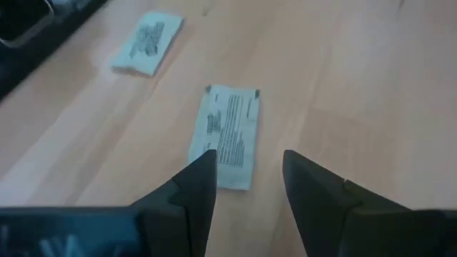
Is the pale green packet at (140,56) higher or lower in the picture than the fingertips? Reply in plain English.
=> The pale green packet at (140,56) is higher in the picture.
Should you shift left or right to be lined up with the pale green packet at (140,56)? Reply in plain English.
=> The side of the gripper that the pale green packet at (140,56) is on is the left.
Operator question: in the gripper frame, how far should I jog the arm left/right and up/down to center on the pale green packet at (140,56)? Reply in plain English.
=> In gripper coordinates, pointing the fingers straight at the pale green packet at (140,56) calls for a shift of 7.3 cm to the left and 4.6 cm up.
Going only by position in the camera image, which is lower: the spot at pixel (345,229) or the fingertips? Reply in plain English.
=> The spot at pixel (345,229) is lower in the camera image.
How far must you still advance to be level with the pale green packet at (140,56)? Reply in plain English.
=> For the fingertips to be even with the pale green packet at (140,56), the arm must advance 7.2 cm.
